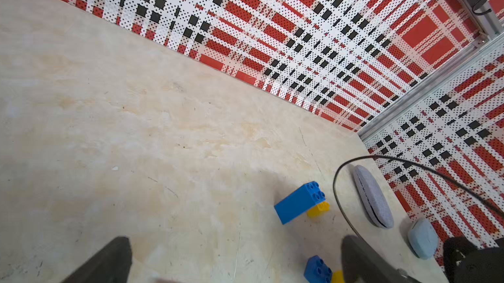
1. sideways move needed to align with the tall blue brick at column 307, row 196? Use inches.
Right: 4.4 in
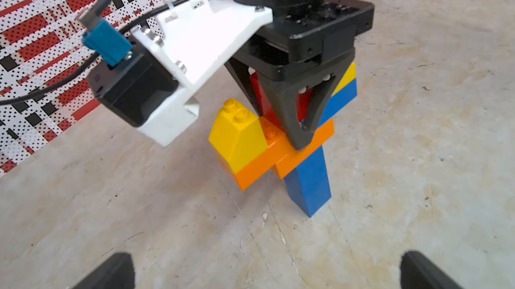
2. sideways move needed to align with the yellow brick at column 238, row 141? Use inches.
Left: 0.6 in
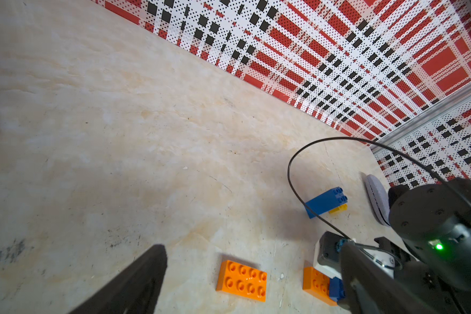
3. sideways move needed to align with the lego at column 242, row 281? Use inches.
Left: 0.5 in
